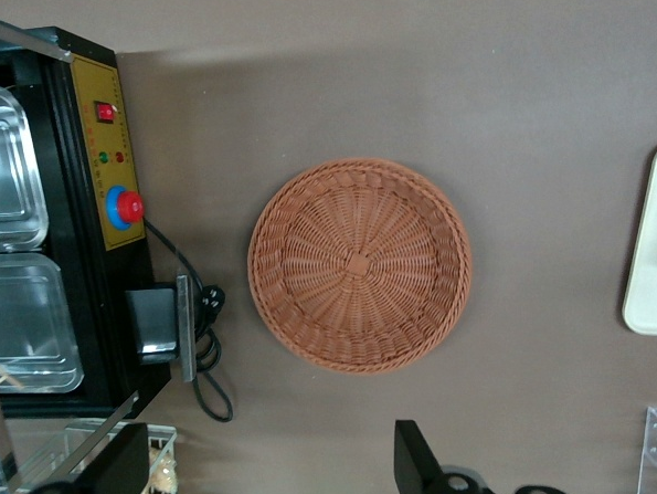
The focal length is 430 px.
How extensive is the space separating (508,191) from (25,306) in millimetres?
670

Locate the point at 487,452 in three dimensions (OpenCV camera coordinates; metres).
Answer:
(0.249, 0.322, 0.656)

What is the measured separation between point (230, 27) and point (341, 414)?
58.0 centimetres

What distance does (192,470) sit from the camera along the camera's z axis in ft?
2.354

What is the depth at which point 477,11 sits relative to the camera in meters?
0.532

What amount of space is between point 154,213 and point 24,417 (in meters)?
0.323

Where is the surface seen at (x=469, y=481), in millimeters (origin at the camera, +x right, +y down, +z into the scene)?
(35, 58, 104)

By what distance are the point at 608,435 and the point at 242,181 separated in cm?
66.1

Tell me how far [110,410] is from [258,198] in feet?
1.121

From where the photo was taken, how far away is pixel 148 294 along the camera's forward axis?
0.580 meters

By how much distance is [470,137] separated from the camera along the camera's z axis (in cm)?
56.3

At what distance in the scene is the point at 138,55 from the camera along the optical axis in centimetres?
58.3

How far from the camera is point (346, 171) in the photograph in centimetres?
54.8

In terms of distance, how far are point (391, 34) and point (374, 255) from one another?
285mm

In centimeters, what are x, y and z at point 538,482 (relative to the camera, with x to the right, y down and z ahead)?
(33.1, 37.1, 65.8)

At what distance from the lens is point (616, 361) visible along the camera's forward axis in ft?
1.988

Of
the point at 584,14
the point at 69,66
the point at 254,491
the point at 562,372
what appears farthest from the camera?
the point at 254,491

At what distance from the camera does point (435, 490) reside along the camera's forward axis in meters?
0.102

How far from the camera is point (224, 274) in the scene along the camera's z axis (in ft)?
2.089

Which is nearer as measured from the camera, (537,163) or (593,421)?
(537,163)

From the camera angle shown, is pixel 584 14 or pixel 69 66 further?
pixel 584 14

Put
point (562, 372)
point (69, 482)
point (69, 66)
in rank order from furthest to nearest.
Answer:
point (562, 372), point (69, 66), point (69, 482)

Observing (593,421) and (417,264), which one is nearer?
(417,264)
